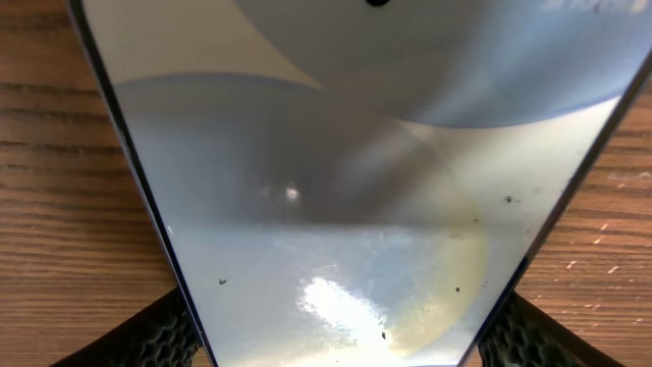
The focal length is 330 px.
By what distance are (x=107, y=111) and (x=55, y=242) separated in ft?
0.152

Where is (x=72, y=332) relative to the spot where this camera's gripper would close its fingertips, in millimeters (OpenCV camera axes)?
(-88, 18, 19)

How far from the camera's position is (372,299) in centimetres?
7.2

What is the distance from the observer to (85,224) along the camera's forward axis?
7.7 cm

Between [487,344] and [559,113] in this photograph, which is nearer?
[559,113]

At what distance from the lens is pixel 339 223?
61 millimetres

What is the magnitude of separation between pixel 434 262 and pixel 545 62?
0.129ft

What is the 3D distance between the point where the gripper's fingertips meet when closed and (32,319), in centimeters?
9.8

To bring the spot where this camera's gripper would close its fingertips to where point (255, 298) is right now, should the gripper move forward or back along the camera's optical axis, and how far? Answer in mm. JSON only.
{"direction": "back", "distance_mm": 24}

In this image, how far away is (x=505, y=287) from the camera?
0.235 feet

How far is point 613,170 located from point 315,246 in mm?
63

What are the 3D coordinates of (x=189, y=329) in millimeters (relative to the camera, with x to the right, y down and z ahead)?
(-34, 35, 80)

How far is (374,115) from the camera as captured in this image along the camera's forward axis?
48 mm

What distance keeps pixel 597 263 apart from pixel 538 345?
4.3cm

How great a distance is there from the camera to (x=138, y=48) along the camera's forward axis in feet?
0.140

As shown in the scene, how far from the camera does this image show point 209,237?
6.2 centimetres

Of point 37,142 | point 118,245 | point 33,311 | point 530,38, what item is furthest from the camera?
point 33,311

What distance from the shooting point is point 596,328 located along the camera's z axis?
113 mm

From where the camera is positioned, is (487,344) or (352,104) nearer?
(352,104)

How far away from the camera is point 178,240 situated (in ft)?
0.205

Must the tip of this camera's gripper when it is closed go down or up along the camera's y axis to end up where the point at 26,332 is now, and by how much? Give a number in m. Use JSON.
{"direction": "down", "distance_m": 0.018}

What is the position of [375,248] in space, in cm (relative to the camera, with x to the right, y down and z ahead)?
(0.9, 1.2, 6.4)

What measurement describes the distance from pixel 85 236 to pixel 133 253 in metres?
0.012

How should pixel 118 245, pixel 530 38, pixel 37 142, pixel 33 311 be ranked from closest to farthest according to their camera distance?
pixel 530 38, pixel 37 142, pixel 118 245, pixel 33 311

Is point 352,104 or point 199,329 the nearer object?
point 352,104

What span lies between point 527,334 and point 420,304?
2.1 cm

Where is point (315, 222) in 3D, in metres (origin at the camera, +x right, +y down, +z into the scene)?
(-0.002, 0.007, 0.061)
